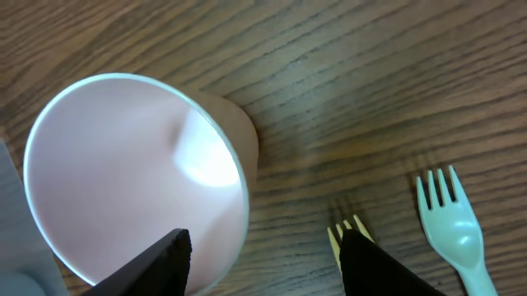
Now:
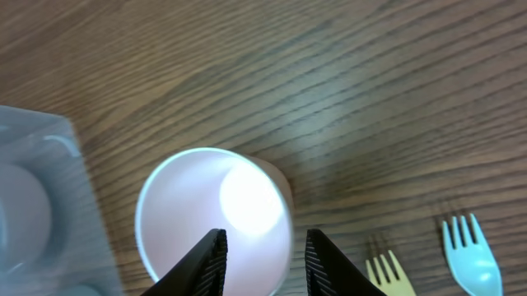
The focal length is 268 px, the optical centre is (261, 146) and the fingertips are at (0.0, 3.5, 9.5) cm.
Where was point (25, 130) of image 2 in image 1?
out of view
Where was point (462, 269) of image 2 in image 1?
[439, 232]
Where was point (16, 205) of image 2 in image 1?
out of view
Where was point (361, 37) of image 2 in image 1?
out of view
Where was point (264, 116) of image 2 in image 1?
[204, 64]
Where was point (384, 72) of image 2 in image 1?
out of view
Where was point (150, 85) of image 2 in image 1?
[70, 34]
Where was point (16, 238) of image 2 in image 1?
out of view
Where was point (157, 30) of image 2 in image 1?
out of view
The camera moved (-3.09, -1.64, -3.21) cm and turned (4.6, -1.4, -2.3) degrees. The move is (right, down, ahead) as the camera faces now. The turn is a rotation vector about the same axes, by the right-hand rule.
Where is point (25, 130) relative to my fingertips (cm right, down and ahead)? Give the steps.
Same point in image 1: out of view, so can't triangulate
Depth ≈ 21.6 cm
Right of the camera ≈ -19.3 cm
Down from the camera ≈ -1.4 cm
Offset = (right, down, depth) - fingertips = (-19.3, -1.4, 21.6) - (0.0, 3.5, 9.5) = (-19.3, -4.9, 12.1) cm
Is that point where the fingertips would close? no
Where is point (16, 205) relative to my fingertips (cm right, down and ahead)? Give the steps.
Same point in image 1: out of view, so can't triangulate
Depth ≈ 20.7 cm
Right of the camera ≈ -19.1 cm
Down from the camera ≈ 4.6 cm
Offset = (right, down, depth) - fingertips = (-19.1, 4.6, 20.7) - (0.0, 3.5, 9.5) = (-19.1, 1.1, 11.2) cm
Is that point where the fingertips would close? no
